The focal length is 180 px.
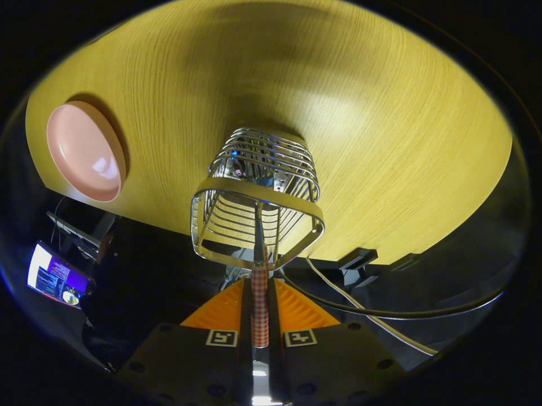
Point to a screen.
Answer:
[56,276]

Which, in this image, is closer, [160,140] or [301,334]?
[301,334]

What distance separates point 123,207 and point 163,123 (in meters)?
0.248

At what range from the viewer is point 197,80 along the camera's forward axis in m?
0.117

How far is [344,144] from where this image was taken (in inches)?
6.28

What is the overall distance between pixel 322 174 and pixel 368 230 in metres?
0.154

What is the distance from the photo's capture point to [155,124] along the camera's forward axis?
0.152 m

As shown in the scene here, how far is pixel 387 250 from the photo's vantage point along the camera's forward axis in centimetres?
31.9

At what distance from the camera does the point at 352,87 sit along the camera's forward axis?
0.369ft

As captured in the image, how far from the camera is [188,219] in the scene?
28.5 cm

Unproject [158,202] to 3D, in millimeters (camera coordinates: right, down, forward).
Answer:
(-177, -3, 256)

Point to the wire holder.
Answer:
[257, 197]

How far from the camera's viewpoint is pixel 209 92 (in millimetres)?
127

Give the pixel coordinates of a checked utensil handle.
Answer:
[259,307]

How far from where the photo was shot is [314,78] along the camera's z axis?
0.112 metres

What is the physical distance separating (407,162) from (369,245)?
206 mm

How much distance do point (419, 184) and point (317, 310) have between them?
21.5 cm

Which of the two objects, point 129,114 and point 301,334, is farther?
point 129,114

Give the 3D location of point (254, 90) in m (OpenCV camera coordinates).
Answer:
(-0.012, -0.108, 0.126)

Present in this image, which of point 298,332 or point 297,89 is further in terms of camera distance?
point 297,89
